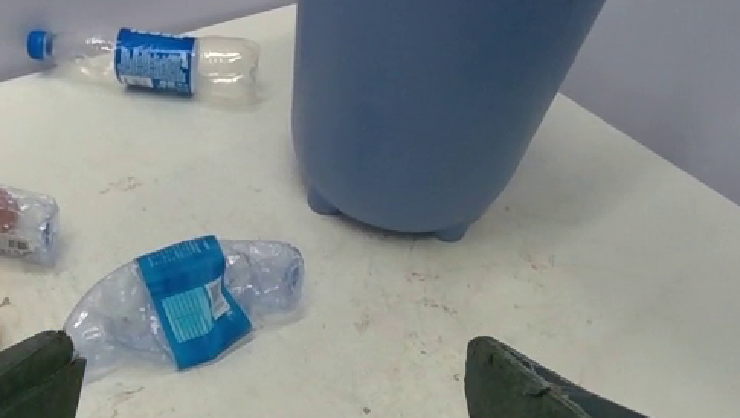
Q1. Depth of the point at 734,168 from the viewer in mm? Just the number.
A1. 770

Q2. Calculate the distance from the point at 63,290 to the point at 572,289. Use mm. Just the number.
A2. 422

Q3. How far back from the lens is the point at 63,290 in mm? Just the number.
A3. 482

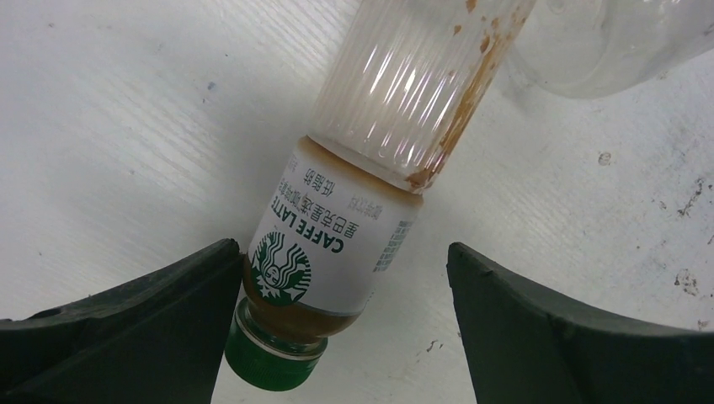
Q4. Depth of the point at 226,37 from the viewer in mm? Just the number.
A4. 144

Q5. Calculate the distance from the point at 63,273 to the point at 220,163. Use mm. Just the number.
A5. 88

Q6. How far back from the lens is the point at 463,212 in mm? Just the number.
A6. 178

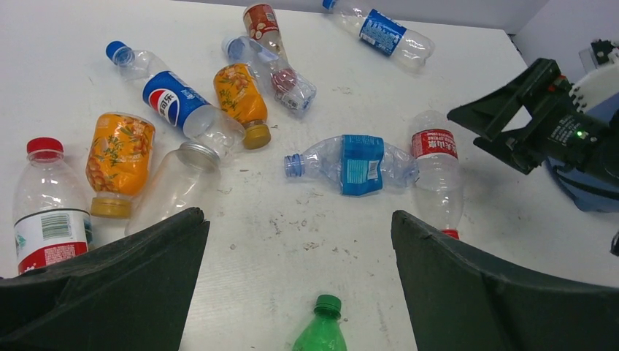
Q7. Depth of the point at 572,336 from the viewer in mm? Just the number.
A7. 50

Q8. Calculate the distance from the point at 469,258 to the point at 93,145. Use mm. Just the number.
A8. 391

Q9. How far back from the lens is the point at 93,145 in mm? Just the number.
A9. 349

